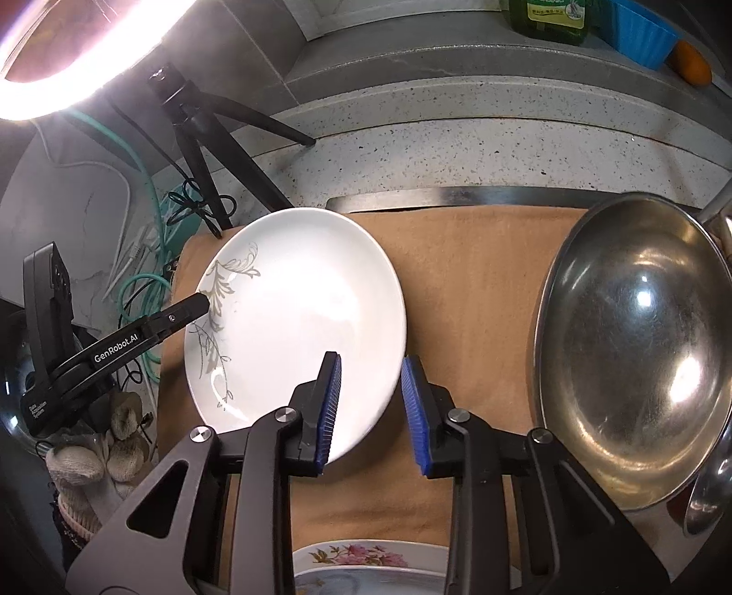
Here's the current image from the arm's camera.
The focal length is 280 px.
Along the camera's viewing axis, the point at <239, 296> is 0.217 metres out.
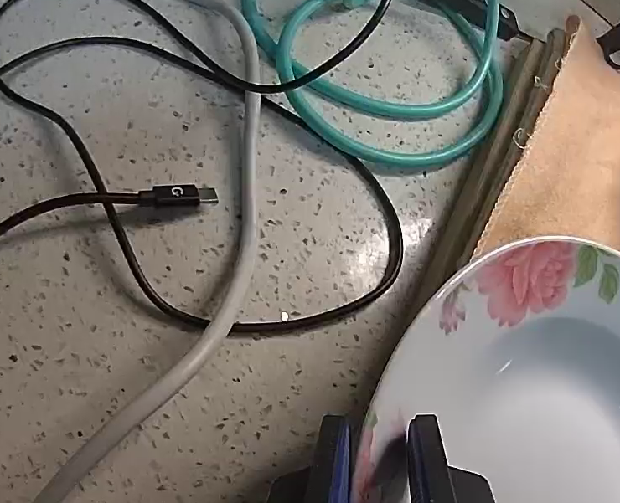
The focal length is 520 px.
Along the camera's viewing axis, the point at <26, 500> is 0.135 metres out.
